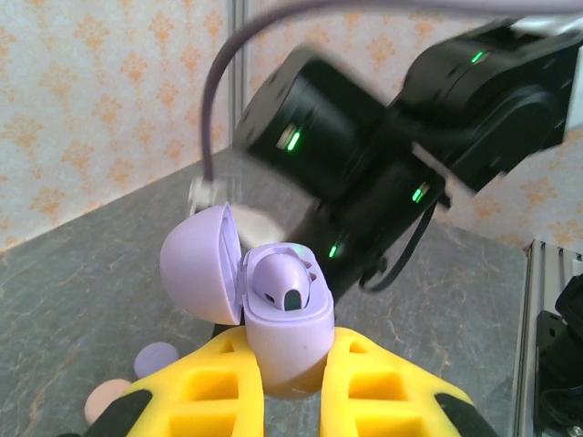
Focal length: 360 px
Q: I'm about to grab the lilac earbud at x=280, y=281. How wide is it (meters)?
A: 0.013m.
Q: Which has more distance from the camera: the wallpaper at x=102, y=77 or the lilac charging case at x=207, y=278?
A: The wallpaper.
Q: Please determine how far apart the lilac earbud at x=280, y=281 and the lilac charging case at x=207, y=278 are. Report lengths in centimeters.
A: 1.5cm.
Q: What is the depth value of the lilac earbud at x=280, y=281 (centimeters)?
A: 7.5cm.
